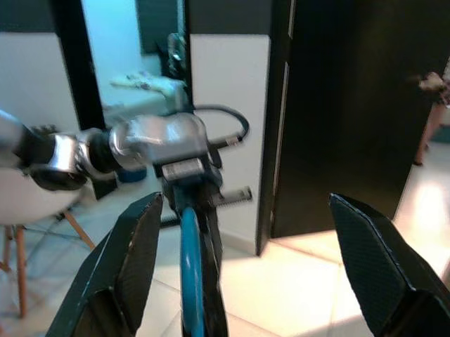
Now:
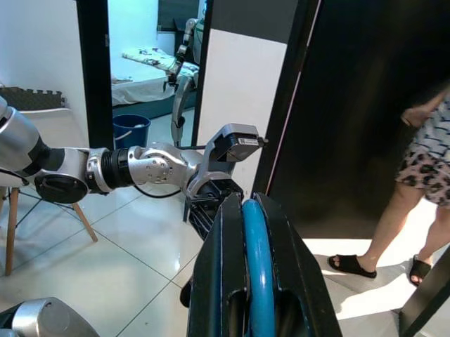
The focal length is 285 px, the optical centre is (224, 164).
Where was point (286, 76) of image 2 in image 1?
[273, 68]
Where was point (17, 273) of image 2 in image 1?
[32, 313]
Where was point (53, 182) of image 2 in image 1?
moved
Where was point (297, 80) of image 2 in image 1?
[285, 71]
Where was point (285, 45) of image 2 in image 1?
[266, 38]
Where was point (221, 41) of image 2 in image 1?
[203, 46]
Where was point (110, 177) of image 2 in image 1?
moved
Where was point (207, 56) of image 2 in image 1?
[192, 62]
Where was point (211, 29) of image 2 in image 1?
[191, 35]
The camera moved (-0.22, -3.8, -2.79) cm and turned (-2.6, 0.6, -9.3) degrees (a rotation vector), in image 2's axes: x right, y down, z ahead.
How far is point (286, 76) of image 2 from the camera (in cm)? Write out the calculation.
Same point in image 1: (273, 68)
Lens distortion: small
Without the rotation = (273, 68) rotated by (2.6, -0.6, 9.3) degrees = (287, 63)
Shift in y = 63 - 76 = -13 px
Pixels from centre = 63 - 164 = -101 px
Depth = (focal length · move down - pixels from centre · move ahead) / shift = (285 · (-3.8) - (-101) · (-2.79)) / (-13) = (-1083 - 281.79) / (-13) = -1364.79 / (-13) = 105.0 cm
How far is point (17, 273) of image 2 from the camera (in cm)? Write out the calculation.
Same point in image 1: (32, 313)
Lens distortion: small
Without the rotation = (32, 313) rotated by (2.6, -0.6, 9.3) degrees = (11, 266)
Shift in y = 266 - 273 = -7 px, too small to triangulate
Estimated depth ≈ 113.8 cm
